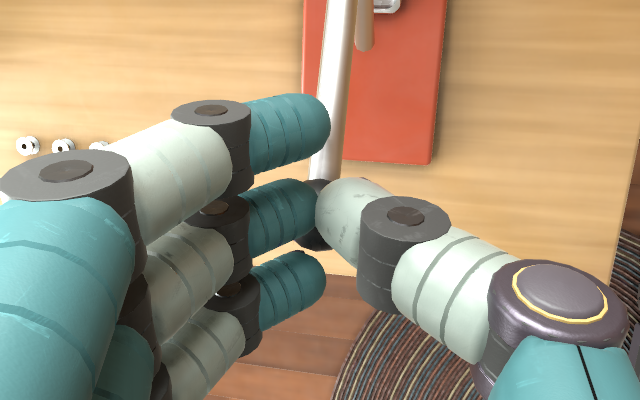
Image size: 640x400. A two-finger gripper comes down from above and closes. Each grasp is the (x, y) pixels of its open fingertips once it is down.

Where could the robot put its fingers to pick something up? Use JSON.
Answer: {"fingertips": [[24, 126], [35, 163]]}

